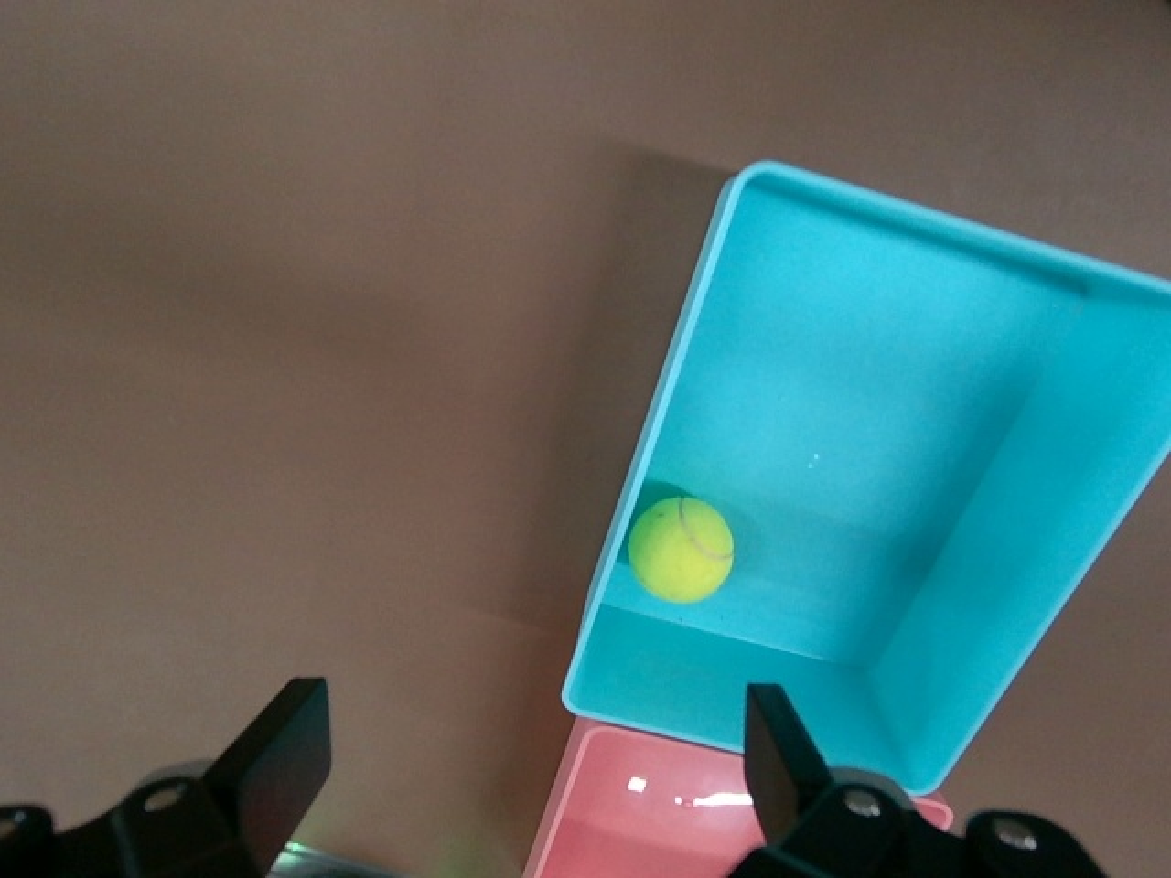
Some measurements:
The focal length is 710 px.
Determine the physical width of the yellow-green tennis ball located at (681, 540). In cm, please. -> The yellow-green tennis ball located at (681, 540): about 6.0cm.
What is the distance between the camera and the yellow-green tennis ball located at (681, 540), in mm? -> About 409mm.
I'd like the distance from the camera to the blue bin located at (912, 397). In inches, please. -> Close to 16.6in.
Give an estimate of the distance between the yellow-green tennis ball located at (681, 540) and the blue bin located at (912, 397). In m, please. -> About 0.164m, straight-line.
